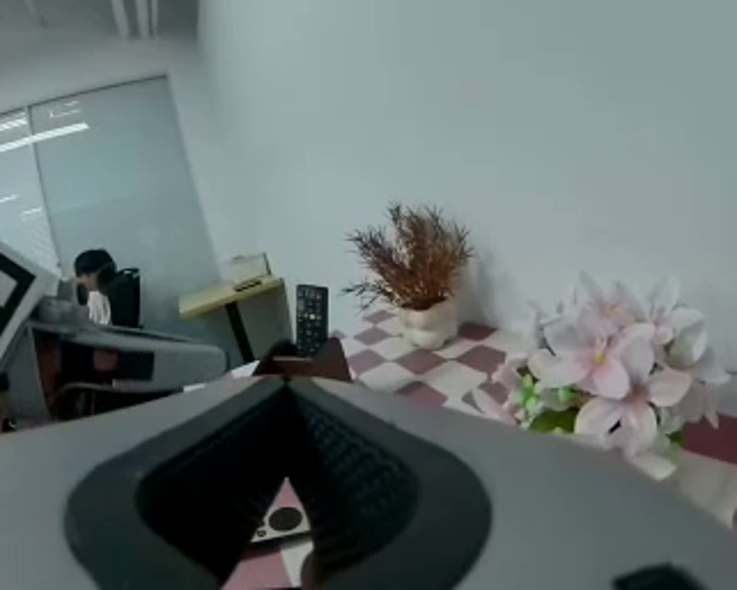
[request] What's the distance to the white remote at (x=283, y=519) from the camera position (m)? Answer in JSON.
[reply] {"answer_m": 0.351}
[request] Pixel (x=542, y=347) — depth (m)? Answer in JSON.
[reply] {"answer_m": 0.284}
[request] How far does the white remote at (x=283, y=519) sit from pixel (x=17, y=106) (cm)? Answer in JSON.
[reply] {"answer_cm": 292.1}
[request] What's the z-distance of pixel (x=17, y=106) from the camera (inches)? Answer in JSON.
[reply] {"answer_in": 54.3}
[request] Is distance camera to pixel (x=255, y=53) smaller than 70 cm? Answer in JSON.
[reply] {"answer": false}
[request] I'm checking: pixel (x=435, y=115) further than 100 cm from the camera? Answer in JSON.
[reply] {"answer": false}
